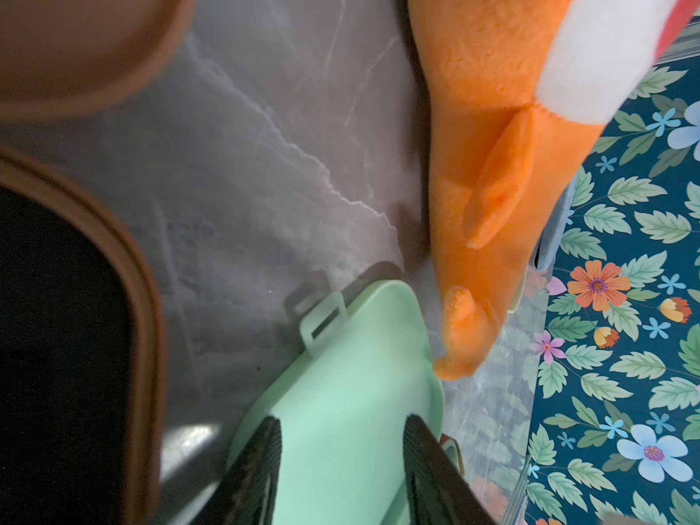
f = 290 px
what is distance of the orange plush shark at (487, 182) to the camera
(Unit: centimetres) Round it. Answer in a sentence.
The camera sees the orange plush shark at (487, 182) at a depth of 11 centimetres.

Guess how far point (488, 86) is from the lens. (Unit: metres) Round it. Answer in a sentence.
The camera is separated from point (488, 86) by 0.10 metres.

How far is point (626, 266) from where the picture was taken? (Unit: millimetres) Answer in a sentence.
Point (626, 266) sits 526 millimetres from the camera.

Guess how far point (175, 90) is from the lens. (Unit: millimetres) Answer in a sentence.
Along the camera's viewing axis, point (175, 90) is 67 millimetres out.

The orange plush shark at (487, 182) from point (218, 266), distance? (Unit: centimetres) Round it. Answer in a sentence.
The vector from the orange plush shark at (487, 182) to point (218, 266) has a length of 10 centimetres.

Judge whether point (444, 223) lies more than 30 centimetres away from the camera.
no

